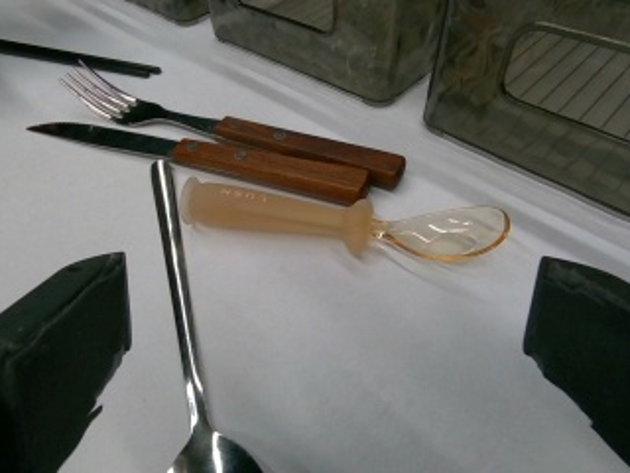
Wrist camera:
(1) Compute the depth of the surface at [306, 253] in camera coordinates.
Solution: It's 17.3 cm away.
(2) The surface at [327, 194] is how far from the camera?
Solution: About 18.5 cm.
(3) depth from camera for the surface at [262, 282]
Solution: Around 16.5 cm.
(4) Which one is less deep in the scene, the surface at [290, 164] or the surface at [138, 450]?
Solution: the surface at [138, 450]
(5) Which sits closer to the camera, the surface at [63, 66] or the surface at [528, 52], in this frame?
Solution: the surface at [528, 52]
